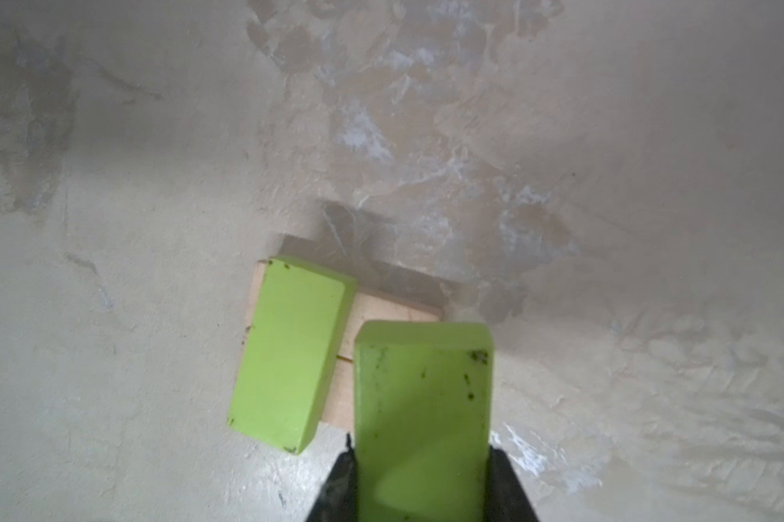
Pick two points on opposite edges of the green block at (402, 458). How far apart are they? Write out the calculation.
Actual size ≈ 2.8 cm
Edges: (356, 456), (486, 462)
Size in the image = sqrt((486 - 356)^2 + (462 - 456)^2) = 130 px
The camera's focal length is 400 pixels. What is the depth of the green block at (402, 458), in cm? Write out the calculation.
Distance = focal length * actual size / size in the image = 400 * 2.8 / 130 = 8.6 cm
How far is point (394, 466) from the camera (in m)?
0.086
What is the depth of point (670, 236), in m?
0.146
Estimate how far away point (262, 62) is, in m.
0.169
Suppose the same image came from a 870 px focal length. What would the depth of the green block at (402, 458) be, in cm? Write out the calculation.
Distance = focal length * actual size / size in the image = 870 * 2.8 / 130 = 18.7 cm
